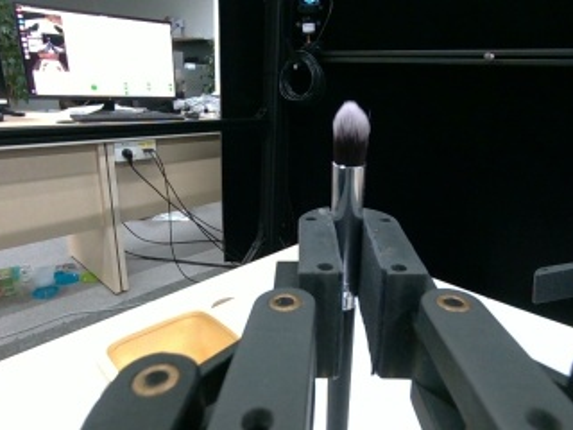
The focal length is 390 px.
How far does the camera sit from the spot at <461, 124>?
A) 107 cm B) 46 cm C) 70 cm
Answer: A) 107 cm
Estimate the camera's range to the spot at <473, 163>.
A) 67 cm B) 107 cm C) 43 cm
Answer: B) 107 cm
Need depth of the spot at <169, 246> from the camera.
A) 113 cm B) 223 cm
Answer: B) 223 cm
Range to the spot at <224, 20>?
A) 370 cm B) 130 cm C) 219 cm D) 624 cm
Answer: B) 130 cm
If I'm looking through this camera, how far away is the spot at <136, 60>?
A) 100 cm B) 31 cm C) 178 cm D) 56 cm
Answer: C) 178 cm
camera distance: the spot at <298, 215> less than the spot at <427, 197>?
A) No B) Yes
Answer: A) No
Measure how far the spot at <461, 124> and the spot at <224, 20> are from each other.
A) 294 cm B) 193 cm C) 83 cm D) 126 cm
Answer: C) 83 cm
